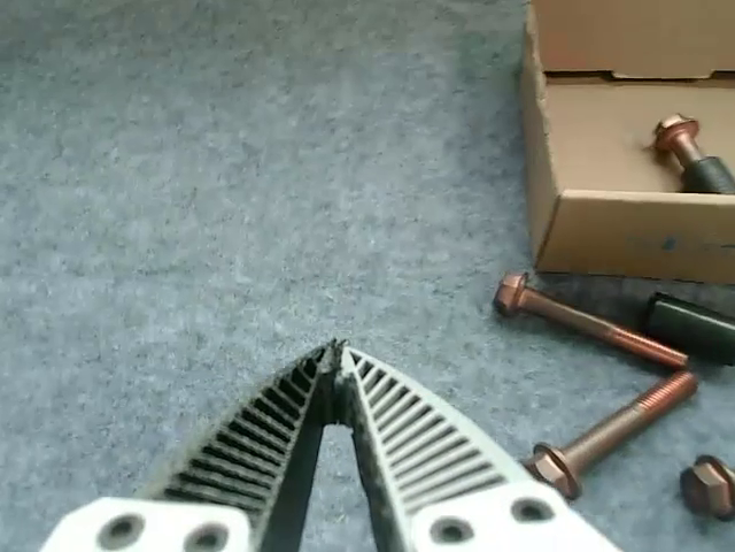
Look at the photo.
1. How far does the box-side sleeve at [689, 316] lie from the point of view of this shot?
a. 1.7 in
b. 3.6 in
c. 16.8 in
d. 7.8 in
d. 7.8 in
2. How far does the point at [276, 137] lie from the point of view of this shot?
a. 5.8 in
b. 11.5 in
b. 11.5 in
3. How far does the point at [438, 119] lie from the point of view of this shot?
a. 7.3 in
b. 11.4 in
b. 11.4 in
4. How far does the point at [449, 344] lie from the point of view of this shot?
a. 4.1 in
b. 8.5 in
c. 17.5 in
b. 8.5 in
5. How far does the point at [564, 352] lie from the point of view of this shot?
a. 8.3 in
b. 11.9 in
a. 8.3 in
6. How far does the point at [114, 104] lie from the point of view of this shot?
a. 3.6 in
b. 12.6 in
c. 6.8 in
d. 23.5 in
b. 12.6 in
